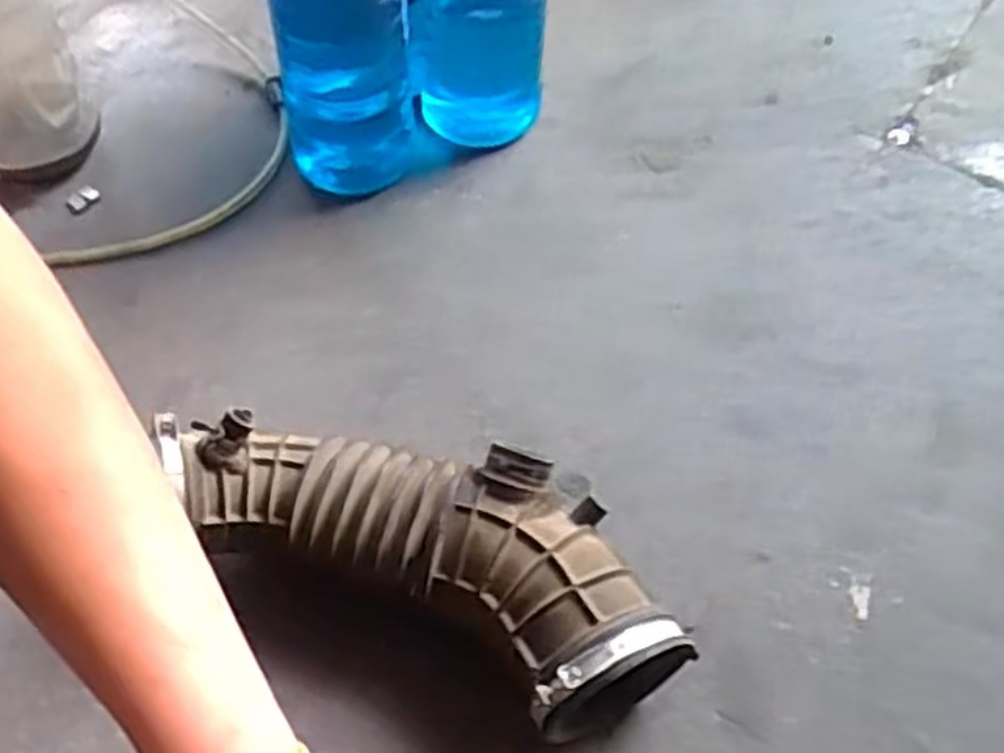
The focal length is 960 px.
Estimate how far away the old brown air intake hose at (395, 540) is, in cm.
56.6
